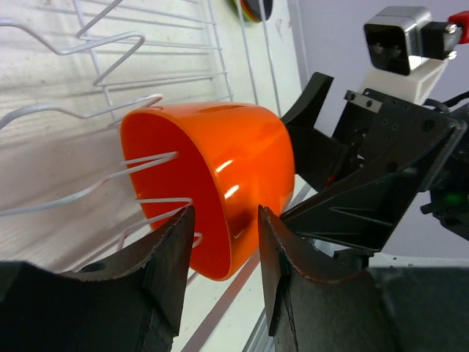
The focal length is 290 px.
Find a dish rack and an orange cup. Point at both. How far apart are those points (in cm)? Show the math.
Dish rack: at (83, 61), depth ~ 22.0 cm
Orange cup: at (233, 165), depth ~ 14.5 cm
Offset in the image plane ~ 14.5 cm
Depth offset = 22.0 - 14.5 = 7.5 cm
Distance = sqrt(offset in the image plane**2 + depth offset**2) = sqrt(14.5**2 + 7.5**2) = 16.3 cm
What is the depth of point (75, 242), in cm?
20.9
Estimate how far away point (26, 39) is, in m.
0.19
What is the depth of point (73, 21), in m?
0.21
